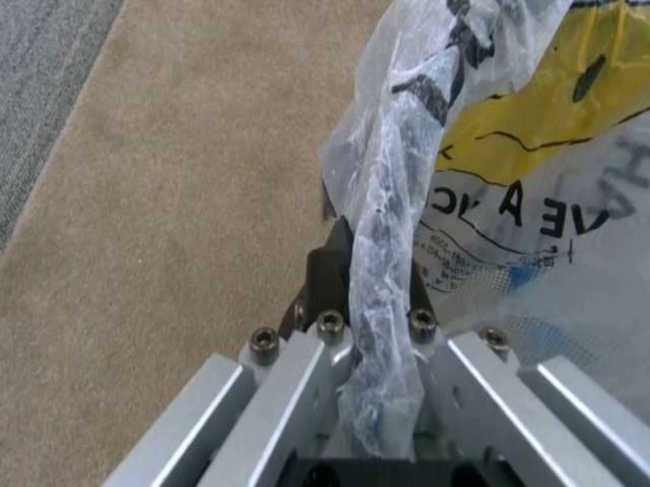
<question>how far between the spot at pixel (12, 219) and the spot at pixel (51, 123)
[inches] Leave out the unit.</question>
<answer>4.5</answer>
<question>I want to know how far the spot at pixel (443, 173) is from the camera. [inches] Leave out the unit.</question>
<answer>7.8</answer>
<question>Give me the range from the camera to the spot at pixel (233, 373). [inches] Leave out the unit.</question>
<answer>3.1</answer>
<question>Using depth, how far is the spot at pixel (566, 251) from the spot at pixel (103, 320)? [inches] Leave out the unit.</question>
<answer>17.2</answer>
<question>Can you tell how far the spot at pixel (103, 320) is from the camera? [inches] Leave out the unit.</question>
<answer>14.6</answer>
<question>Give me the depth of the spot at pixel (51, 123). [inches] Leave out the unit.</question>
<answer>17.7</answer>
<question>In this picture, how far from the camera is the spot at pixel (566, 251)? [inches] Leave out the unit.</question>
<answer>7.5</answer>
